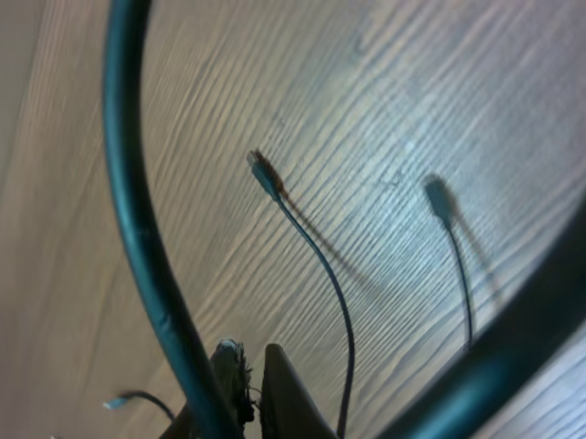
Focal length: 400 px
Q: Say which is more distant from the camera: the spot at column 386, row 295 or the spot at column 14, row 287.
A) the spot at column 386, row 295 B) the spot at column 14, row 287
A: B
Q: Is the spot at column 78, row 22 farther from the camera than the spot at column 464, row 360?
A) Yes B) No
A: A
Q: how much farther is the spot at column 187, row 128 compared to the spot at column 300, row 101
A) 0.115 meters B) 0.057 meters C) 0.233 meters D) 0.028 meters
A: B
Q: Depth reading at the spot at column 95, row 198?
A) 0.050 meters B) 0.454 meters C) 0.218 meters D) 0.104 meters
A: B
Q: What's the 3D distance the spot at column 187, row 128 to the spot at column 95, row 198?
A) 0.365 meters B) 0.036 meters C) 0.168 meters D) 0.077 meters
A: C
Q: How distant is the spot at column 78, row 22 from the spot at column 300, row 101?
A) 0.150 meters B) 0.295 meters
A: B
